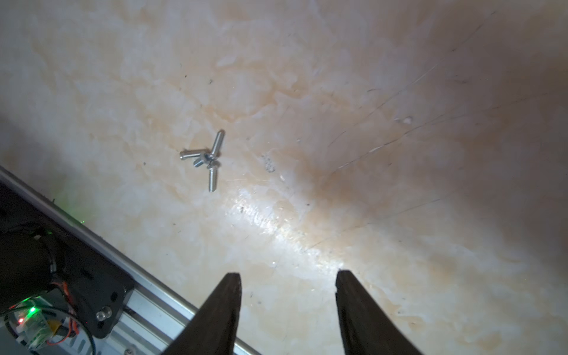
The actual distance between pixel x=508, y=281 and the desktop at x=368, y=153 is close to 6 in.
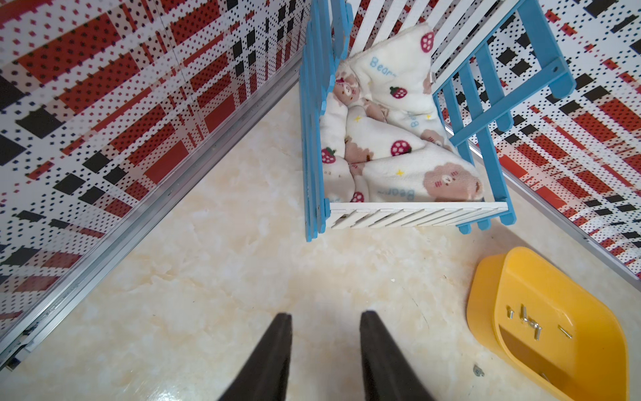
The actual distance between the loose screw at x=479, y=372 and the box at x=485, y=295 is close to 5 in.
